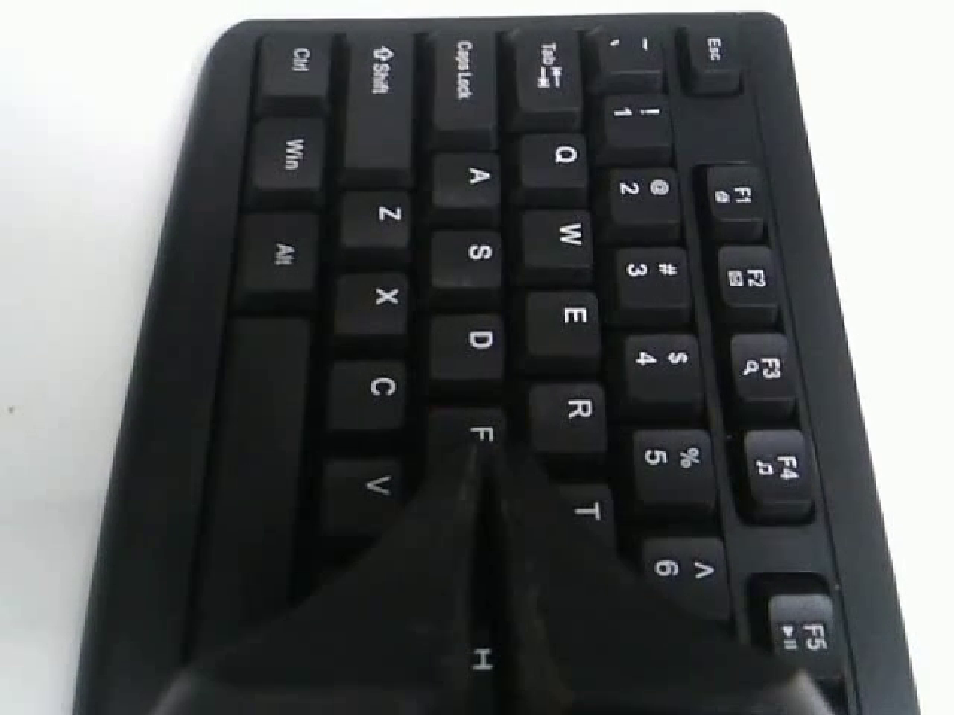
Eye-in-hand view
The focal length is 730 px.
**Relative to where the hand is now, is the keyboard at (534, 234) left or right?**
Right

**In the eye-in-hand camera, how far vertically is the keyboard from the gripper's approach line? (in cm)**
Up: 3.8 centimeters

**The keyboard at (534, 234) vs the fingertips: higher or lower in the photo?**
Higher

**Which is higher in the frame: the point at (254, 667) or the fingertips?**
The fingertips

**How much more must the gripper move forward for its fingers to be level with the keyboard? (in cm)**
4.9 centimeters

